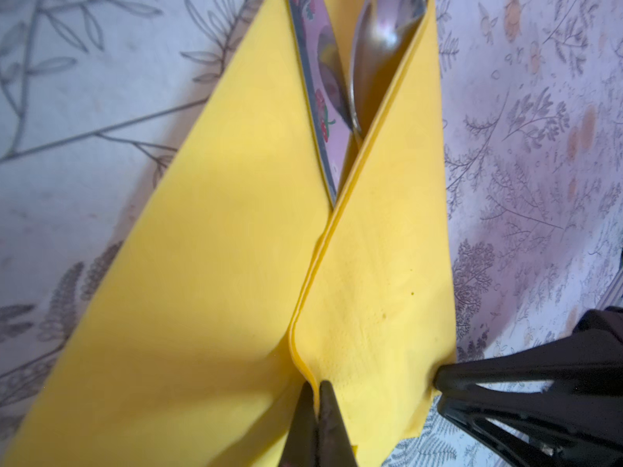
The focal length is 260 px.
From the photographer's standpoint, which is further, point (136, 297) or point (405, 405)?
point (405, 405)

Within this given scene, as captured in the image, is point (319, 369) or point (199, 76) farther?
point (319, 369)

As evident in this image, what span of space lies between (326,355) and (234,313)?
0.038 meters

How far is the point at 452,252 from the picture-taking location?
0.142 metres

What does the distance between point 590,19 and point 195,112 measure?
308mm

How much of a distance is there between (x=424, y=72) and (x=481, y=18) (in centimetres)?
6.3

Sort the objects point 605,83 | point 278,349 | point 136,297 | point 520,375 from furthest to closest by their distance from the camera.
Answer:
1. point 605,83
2. point 520,375
3. point 278,349
4. point 136,297

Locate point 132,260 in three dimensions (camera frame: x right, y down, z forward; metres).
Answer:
(-0.043, 0.006, 0.064)

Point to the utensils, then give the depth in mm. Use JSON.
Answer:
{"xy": [376, 52], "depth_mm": 90}

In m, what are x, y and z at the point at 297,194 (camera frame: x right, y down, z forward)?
(-0.004, -0.011, 0.083)

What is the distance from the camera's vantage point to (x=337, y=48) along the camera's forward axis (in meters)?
0.086

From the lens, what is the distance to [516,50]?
152mm

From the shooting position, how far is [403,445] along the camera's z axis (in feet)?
0.458

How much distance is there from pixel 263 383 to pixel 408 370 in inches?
2.76

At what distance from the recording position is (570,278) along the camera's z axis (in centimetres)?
27.2

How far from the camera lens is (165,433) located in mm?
70

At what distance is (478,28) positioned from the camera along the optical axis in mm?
130

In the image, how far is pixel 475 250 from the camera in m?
0.155
